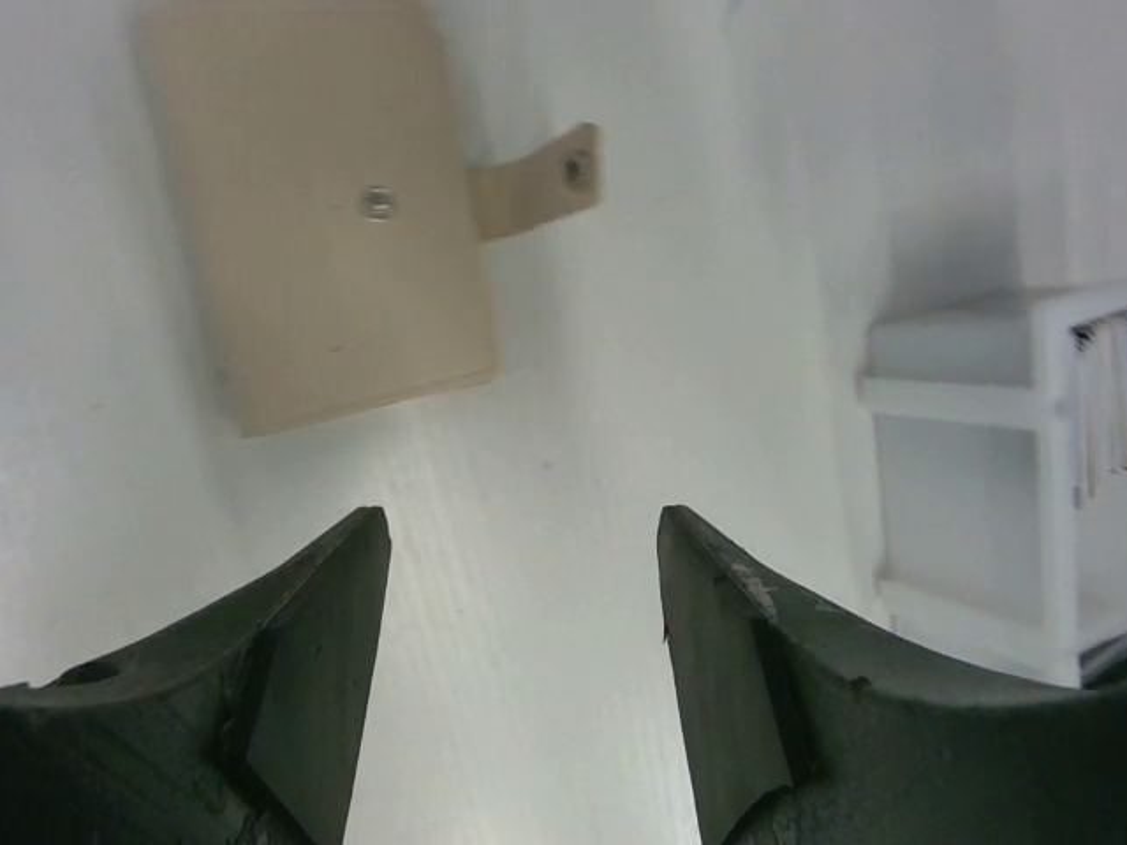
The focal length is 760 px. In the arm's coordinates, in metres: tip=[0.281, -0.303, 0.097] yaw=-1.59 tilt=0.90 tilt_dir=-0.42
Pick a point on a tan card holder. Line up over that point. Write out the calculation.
Tan card holder: pixel (340, 210)
Going straight down, the gripper lands at: (397, 468)
Offset right in the image ~ -0.018 m
Offset up in the image ~ 0.071 m
Image right, in the arm's axes = (cos(yaw), sin(yaw)) = (cos(-1.59), sin(-1.59)) = (-0.019, -1.000)
Image up, in the arm's axes = (-sin(yaw), cos(yaw)) = (1.000, -0.019)
Move = offset right * image right + offset up * image up = -0.018 * (-0.019, -1.000) + 0.071 * (1.000, -0.019) = (0.071, 0.017) m
Target = tip + move = (0.281, -0.303) + (0.071, 0.017) = (0.352, -0.286) m
Distance to move = sqrt(0.071**2 + 0.017**2) = 0.073 m
Lined up already (within 0.02 m)? 0.073 >= 0.02, so no
